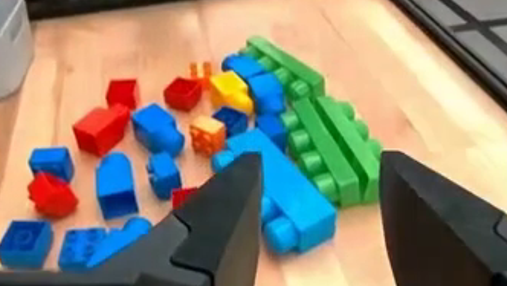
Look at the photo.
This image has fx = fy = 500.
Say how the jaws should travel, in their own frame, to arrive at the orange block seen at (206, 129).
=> left 76 mm / down 159 mm / forward 348 mm
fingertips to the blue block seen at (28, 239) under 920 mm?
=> yes
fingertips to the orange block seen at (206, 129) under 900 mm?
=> yes
